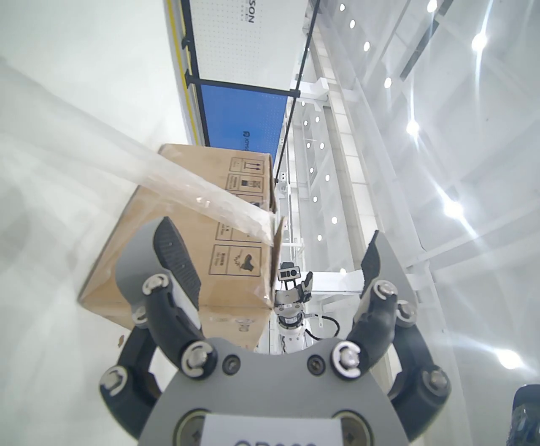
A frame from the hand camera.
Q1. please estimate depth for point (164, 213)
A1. 22.0 cm.

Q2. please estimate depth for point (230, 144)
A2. 269.7 cm.

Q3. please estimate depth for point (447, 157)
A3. 487.9 cm.

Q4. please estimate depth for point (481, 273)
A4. 384.2 cm.

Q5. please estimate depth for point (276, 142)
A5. 267.9 cm.

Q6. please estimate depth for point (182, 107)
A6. 192.7 cm.

